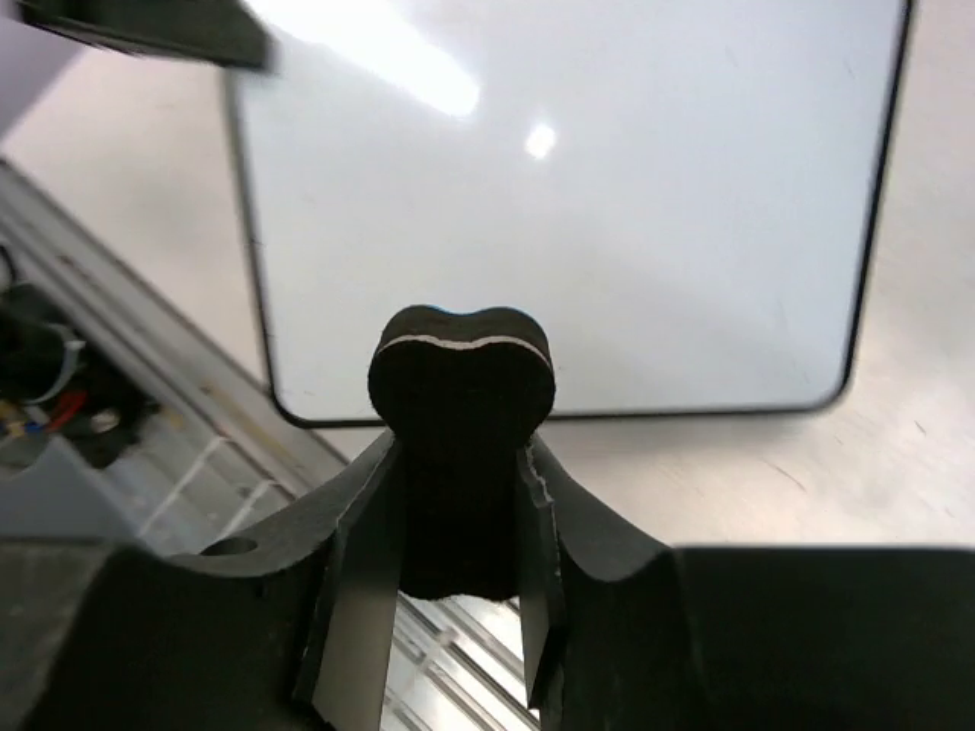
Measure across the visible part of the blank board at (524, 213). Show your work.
Real span ≈ 27.9 cm
Endpoints: (246, 213), (875, 213)
Span in the image = 875 - 246 = 629 px
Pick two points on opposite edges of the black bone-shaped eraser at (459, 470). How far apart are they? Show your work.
Real span ≈ 6.8 cm
Endpoints: (457, 593), (463, 313)
Span in the image = sqrt((463 - 457)^2 + (593 - 313)^2) = 280 px
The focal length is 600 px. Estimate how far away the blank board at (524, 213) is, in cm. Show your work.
Depth = focal length * real span / span in the image = 600 * 27.9 / 629 = 26.6 cm
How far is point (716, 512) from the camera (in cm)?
34.5
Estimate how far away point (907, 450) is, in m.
0.33
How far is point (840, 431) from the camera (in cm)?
34.1
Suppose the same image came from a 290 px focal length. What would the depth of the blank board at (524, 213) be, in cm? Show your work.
Depth = focal length * real span / span in the image = 290 * 27.9 / 629 = 12.9 cm
